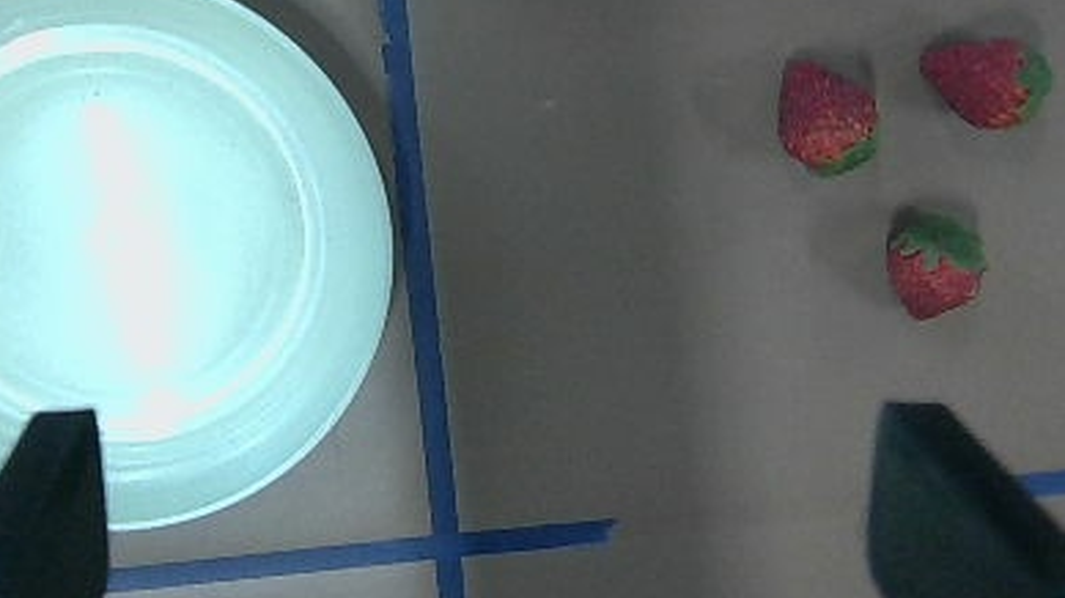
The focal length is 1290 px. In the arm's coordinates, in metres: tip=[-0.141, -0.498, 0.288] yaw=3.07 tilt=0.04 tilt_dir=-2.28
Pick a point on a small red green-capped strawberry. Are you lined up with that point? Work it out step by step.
Small red green-capped strawberry: pixel (995, 83)
Going straight down, the gripper lands at: (423, 105)
Error right in the picture ≈ 0.185 m
Error up in the picture ≈ 0.007 m
Picture right, in the arm's axes = (cos(yaw), sin(yaw)) = (cos(3.07), sin(3.07)) = (-0.997, 0.072)
Picture up, in the arm's axes = (-sin(yaw), cos(yaw)) = (-0.072, -0.997)
Move = error right * picture right + error up * picture up = 0.185 * (-0.997, 0.072) + 0.007 * (-0.072, -0.997) = (-0.185, 0.006) m
Target = tip + move = (-0.141, -0.498) + (-0.185, 0.006) = (-0.326, -0.492) m
Distance to move = sqrt((-0.185)^2 + 0.006^2) = 0.185 m
Lined up (within 0.02 m)? 0.185 >= 0.02, so no
